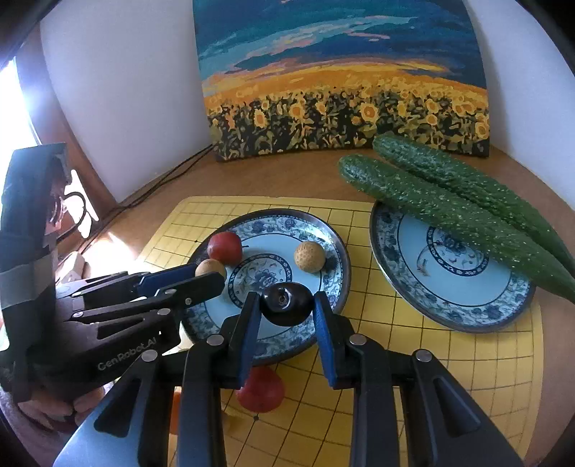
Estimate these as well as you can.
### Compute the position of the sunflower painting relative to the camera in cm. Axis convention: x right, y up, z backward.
(0.9, 25.3, -26.9)

